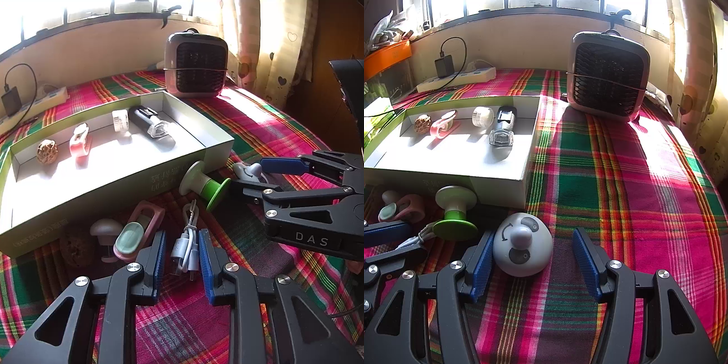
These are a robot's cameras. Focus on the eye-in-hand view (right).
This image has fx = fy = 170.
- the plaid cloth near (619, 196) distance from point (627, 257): 6 centimetres
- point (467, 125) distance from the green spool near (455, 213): 16 centimetres
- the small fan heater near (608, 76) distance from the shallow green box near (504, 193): 20 centimetres
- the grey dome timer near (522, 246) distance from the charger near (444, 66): 52 centimetres
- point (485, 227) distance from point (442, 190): 4 centimetres
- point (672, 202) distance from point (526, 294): 17 centimetres
